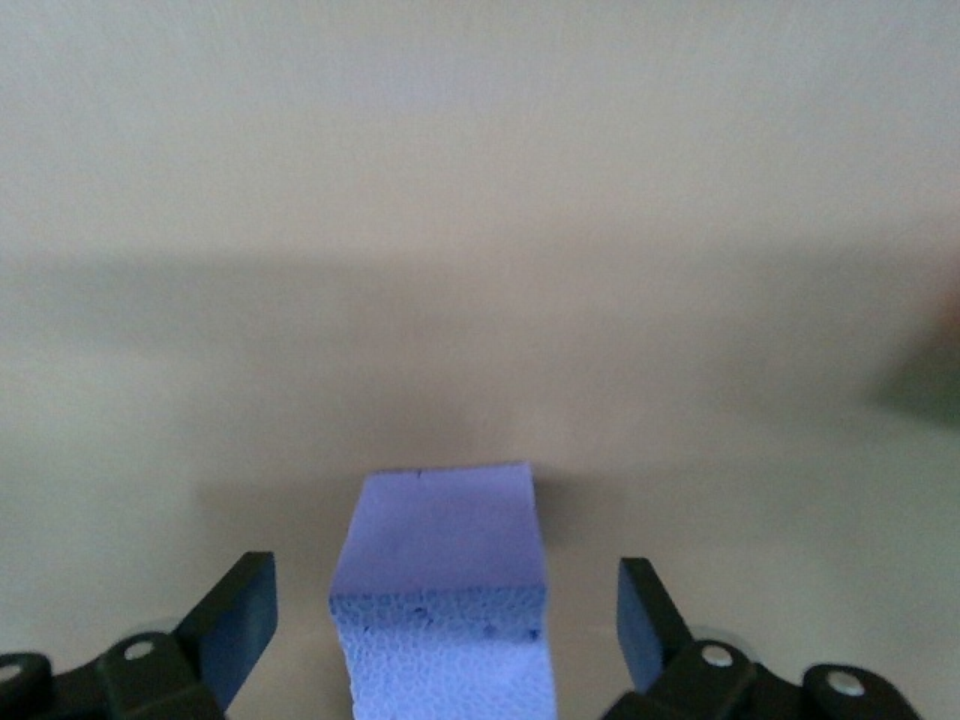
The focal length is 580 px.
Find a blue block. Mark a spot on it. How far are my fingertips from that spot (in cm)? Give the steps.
Where the fingertips would meet: pixel (448, 586), depth ≈ 16.4 cm
Blue block: pixel (438, 593), depth ≈ 15.6 cm
Ahead = object depth − fingertip depth = 15.6 − 16.4 = -0.8 cm
Right of the fingertips ≈ -0.2 cm
Down from the fingertips ≈ -0.1 cm
Straight-line distance = √(ahead² + right² + down²) = √((-0.8)² + (-0.2)² + (-0.1)²) = 0.8 cm
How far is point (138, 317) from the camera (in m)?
0.196
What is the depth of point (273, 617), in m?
0.150
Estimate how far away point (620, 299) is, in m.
0.190
